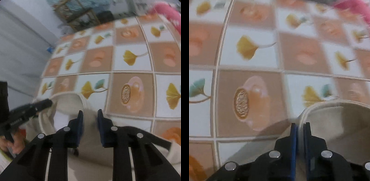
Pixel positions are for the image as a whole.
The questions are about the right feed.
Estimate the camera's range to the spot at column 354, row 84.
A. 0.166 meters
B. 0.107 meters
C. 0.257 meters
C
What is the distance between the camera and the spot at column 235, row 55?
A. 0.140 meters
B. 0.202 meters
B
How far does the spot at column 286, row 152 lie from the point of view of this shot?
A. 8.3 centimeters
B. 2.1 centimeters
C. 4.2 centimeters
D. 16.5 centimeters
A
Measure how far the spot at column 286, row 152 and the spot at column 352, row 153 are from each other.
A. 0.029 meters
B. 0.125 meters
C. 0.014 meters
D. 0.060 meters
B
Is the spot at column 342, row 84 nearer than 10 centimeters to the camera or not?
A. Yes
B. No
B
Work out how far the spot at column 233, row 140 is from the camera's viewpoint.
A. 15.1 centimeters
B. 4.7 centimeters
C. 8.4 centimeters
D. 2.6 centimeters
A
